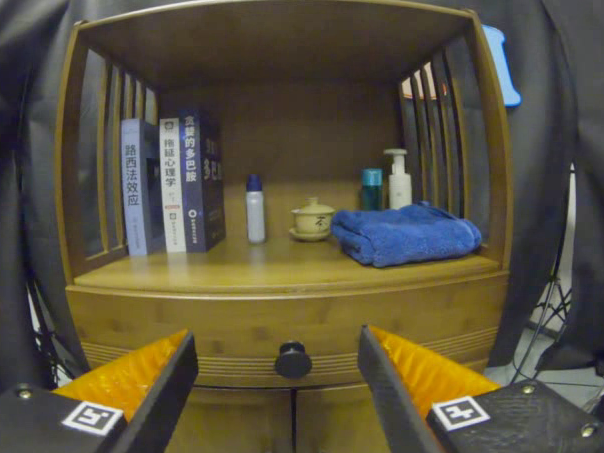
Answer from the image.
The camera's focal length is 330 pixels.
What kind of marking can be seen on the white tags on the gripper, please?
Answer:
The white tags carry square, black-and-white code-like markers.
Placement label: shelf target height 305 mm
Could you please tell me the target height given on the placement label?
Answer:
The target height given on the label is 305 mm.
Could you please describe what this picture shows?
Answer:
The picture shows a wooden cabinet with an open shelf holding books, bottles, a small lidded cup and a blue towel, with a gripper's two orange-lined jaws in the foreground.
So how far is the point located at column 273, row 269 from the drawer knob located at column 292, row 360? Give it in meters.
Answer:
Estimated: 0.145 meters.
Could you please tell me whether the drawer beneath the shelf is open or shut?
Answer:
The drawer is shut.
